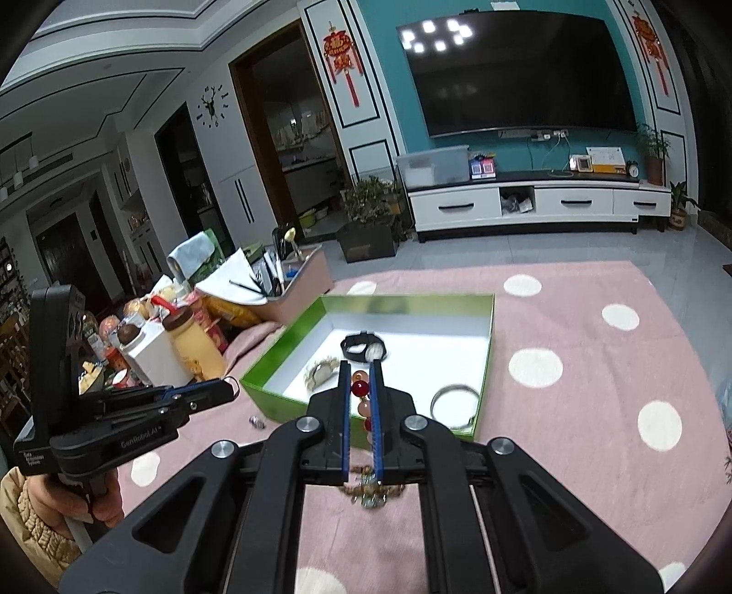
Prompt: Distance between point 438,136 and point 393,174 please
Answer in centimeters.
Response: 47 cm

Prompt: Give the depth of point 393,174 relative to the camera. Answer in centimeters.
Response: 201 cm

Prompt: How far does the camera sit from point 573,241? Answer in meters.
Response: 1.39 m

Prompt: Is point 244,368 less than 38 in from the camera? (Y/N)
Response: Y

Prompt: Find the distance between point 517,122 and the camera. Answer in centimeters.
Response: 142 cm

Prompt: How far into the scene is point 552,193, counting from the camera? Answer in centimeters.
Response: 138 cm

